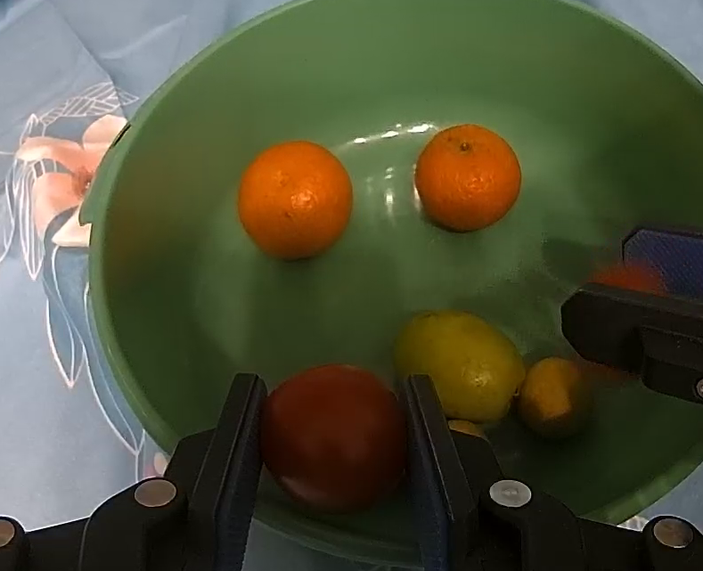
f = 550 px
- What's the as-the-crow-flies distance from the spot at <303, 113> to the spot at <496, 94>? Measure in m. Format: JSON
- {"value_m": 0.085}
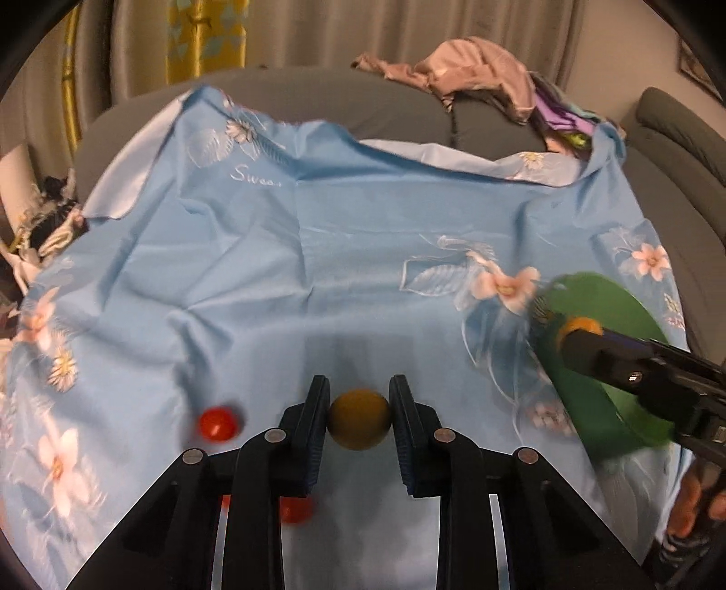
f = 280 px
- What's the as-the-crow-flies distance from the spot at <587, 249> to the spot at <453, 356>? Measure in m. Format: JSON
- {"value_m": 0.478}
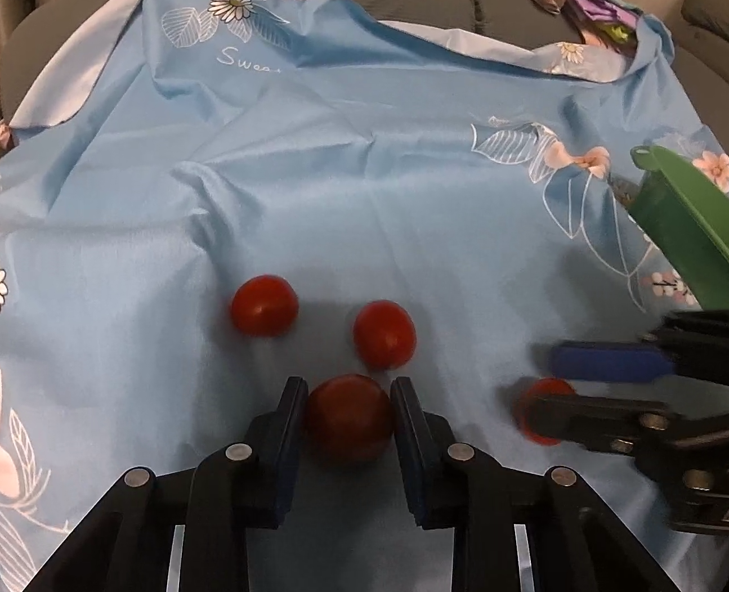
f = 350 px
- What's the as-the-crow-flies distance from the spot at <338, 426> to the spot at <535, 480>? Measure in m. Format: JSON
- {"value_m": 0.060}
